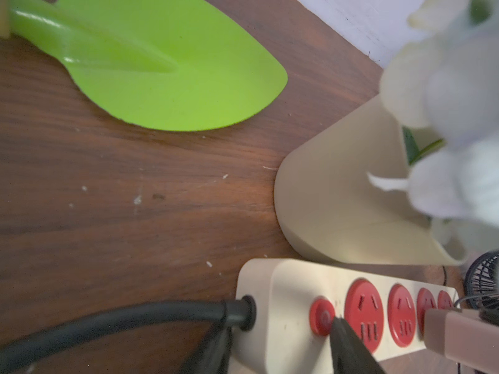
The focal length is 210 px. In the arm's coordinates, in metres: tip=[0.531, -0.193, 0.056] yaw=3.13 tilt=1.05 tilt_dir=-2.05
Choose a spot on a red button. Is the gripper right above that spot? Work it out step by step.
Red button: pixel (321, 316)
Spot straight below the gripper: (279, 317)
Gap right in the image ≈ 0.014 m
Gap up in the image ≈ 0.000 m
Image right, in the arm's axes = (cos(yaw), sin(yaw)) = (cos(3.13), sin(3.13)) = (-1.000, 0.012)
Image up, in the arm's axes = (-sin(yaw), cos(yaw)) = (-0.012, -1.000)
Move = gap right · image right + gap up · image up = 0.014 · (-1.000, 0.012) + 0.000 · (-0.012, -1.000) = (-0.014, 0.000) m
Target = tip + move = (0.531, -0.193) + (-0.014, 0.000) = (0.517, -0.193) m
Length of the move = √((-0.014)² + 0.000²) = 0.014 m
Lined up (within 0.02 m)? 0.014 < 0.02, so yes
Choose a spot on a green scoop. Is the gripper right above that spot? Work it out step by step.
Green scoop: pixel (174, 74)
Spot straight below the gripper: (279, 317)
Gap right in the image ≈ -0.062 m
Gap up in the image ≈ 0.103 m
Image right, in the arm's axes = (cos(yaw), sin(yaw)) = (cos(3.13), sin(3.13)) = (-1.000, 0.012)
Image up, in the arm's axes = (-sin(yaw), cos(yaw)) = (-0.012, -1.000)
Move = gap right · image right + gap up · image up = -0.062 · (-1.000, 0.012) + 0.103 · (-0.012, -1.000) = (0.061, -0.104) m
Target = tip + move = (0.531, -0.193) + (0.061, -0.104) = (0.592, -0.297) m
Length of the move = √(0.061² + (-0.104)²) = 0.121 m
Lined up (within 0.02 m)? 0.121 ≥ 0.02, so no
